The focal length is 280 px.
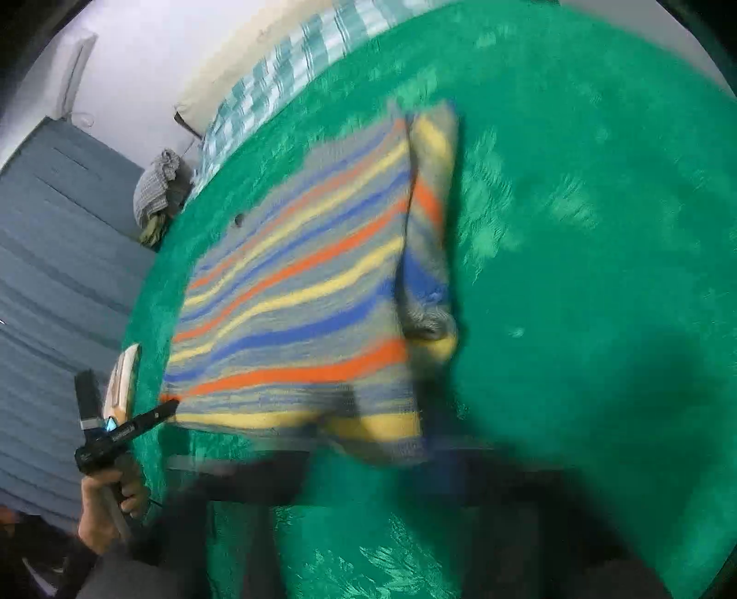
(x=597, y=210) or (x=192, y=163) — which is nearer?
(x=597, y=210)

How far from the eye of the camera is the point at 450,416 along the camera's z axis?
0.316 feet

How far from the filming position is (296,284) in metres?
0.157

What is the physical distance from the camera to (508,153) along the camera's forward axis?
11.2 centimetres

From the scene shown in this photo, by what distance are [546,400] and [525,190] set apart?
0.088 meters

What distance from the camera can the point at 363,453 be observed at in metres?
0.099

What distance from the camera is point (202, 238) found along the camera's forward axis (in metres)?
0.425

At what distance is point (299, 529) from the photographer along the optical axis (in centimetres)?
10.9

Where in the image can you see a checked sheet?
(286, 60)

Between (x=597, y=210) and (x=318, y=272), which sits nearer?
(x=597, y=210)

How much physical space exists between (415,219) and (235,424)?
6.26 inches

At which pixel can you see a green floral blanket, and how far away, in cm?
[599, 231], 7.8 cm

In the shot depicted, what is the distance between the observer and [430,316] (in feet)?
0.342

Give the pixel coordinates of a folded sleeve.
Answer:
[429, 221]

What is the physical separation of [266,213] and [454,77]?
21.0 centimetres

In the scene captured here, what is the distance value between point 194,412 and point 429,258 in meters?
0.227

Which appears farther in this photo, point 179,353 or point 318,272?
point 179,353

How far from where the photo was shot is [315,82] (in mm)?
500

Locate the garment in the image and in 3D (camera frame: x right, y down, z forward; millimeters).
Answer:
[300, 295], at (-39, -10, 151)

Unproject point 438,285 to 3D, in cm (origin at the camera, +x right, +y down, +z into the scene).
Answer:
(2.7, -1.2, 11.0)

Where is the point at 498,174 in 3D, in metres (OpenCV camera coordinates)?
(0.061, -0.067, 0.114)
